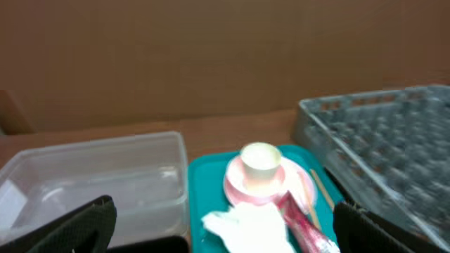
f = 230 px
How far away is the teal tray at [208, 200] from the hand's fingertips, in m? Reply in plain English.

The separation between the fingertips and the teal tray measures 0.392 metres.

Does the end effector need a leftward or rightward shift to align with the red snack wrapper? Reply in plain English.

The red snack wrapper is positioned to the gripper's right.

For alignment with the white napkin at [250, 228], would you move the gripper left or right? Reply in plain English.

Measured against the claw, the white napkin lies right.

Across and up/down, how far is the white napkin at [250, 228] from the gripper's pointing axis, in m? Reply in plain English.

Aligning the claw with the white napkin at [250, 228] in the gripper's frame takes 0.043 metres right and 0.257 metres down.

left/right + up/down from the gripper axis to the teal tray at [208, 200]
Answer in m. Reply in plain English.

The sideways and vertical offset from the gripper's axis to the teal tray at [208, 200] is 0.035 metres left and 0.269 metres down.

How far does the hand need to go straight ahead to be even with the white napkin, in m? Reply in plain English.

The forward offset of the white napkin from the gripper's fingertips along the approach axis is 0.204 metres.

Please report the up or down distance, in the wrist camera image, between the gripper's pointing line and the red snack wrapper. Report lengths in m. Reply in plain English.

Seen from the wrist camera, the red snack wrapper sits off the gripper axis vertically, at 0.243 metres down.

